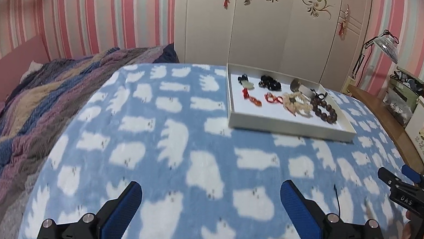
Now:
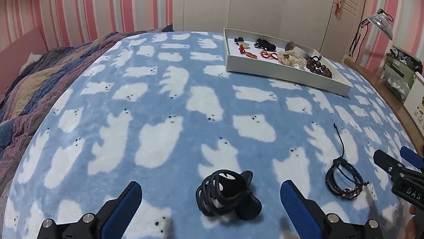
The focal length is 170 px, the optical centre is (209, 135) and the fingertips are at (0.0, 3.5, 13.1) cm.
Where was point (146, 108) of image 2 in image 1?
[145, 179]
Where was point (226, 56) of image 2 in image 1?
[229, 110]
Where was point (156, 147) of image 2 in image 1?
[158, 228]
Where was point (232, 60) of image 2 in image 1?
[236, 117]
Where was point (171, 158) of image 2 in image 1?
out of view
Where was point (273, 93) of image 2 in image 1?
[276, 157]
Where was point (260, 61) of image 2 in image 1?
[265, 116]
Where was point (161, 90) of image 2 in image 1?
[160, 156]
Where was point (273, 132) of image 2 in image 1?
[272, 208]
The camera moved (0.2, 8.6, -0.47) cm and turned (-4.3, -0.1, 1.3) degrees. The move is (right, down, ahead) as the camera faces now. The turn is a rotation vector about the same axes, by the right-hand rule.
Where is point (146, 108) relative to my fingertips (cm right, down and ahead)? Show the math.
In image 1: (145, 179)
Lens distortion: too large to triangulate
Depth by eye ≈ 22.9 cm
Right of the camera ≈ -9.1 cm
Down from the camera ≈ -3.9 cm
From the fingertips = (right, down, depth) - fingertips = (-9.1, -3.9, 22.9) - (0.0, 3.5, 13.1) = (-9.1, -7.4, 9.8) cm
Between the fingers? no
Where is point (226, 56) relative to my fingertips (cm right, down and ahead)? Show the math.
In image 1: (229, 110)
Lens distortion: too large to triangulate
Depth by eye ≈ 30.5 cm
Right of the camera ≈ 3.3 cm
Down from the camera ≈ -15.3 cm
From the fingertips = (right, down, depth) - fingertips = (3.3, -15.3, 30.5) - (0.0, 3.5, 13.1) = (3.3, -18.8, 17.4) cm
Between the fingers? no
